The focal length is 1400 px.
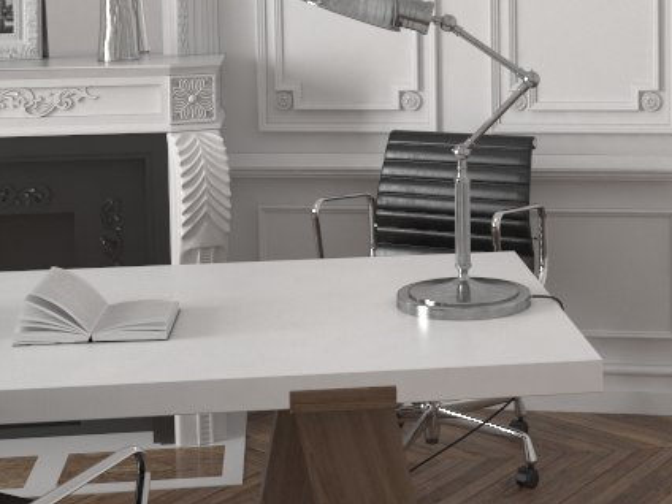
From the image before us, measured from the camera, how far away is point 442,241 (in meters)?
4.15

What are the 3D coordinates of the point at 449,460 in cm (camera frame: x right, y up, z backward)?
(33, -59, -414)

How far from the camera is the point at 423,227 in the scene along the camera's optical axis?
13.7ft

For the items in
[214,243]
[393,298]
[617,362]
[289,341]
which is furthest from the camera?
[617,362]

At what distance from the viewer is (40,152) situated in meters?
4.17

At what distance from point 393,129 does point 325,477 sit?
2.08m

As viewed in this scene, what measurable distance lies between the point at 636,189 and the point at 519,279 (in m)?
1.43

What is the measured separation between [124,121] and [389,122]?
2.78 feet

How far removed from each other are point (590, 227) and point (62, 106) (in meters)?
1.65

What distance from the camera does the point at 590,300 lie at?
4.44m

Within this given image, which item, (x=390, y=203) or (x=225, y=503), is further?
(x=390, y=203)

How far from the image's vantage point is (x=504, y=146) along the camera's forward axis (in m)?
4.04

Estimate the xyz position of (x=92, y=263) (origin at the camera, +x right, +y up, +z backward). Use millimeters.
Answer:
(-733, -29, -4369)

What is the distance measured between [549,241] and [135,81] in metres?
1.37

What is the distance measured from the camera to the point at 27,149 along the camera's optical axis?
416cm

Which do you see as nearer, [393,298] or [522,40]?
[393,298]

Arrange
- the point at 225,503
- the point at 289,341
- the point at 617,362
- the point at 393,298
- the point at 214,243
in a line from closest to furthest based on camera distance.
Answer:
the point at 289,341, the point at 393,298, the point at 225,503, the point at 214,243, the point at 617,362

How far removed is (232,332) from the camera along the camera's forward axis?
2.70 meters

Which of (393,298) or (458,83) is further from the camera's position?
(458,83)

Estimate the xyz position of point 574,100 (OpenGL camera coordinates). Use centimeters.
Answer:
(74, 47, -432)

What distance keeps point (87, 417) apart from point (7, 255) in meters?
2.29

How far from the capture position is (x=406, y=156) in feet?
13.8

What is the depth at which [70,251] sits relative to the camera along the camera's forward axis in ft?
15.1
